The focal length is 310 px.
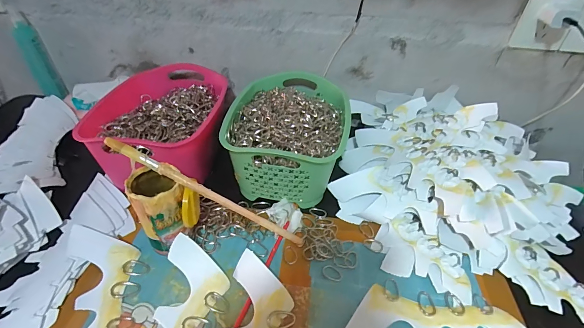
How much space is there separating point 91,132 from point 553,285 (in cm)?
69.9

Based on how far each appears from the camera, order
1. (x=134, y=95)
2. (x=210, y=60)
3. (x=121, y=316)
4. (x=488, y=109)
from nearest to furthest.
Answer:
(x=121, y=316) → (x=488, y=109) → (x=134, y=95) → (x=210, y=60)

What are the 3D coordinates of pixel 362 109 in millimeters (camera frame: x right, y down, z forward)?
(150, -115, 650)

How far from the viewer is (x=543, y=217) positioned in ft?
1.555

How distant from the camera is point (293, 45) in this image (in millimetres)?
613

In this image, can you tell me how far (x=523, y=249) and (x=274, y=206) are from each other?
0.374 meters

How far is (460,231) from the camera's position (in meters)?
0.437

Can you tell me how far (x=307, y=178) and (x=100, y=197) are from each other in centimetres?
34.0

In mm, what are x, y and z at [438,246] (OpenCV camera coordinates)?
(216, 122, 453)

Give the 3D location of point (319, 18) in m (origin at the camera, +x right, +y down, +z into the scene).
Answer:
(0.052, -0.273, 0.575)

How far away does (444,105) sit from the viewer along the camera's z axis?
0.646m

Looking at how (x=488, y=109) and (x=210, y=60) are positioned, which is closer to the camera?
(x=488, y=109)

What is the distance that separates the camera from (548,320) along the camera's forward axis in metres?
0.391

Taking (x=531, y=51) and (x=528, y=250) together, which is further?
(x=531, y=51)

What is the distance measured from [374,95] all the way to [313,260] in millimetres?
384

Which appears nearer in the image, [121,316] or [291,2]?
[121,316]

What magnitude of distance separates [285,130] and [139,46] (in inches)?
15.00

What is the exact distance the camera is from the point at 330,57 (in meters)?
0.617

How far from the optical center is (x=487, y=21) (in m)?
0.545

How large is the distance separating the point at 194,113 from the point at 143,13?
24.1 centimetres

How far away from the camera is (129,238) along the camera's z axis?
467mm

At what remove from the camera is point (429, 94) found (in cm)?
63.3

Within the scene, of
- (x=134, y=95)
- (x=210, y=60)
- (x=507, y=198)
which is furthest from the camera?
(x=210, y=60)
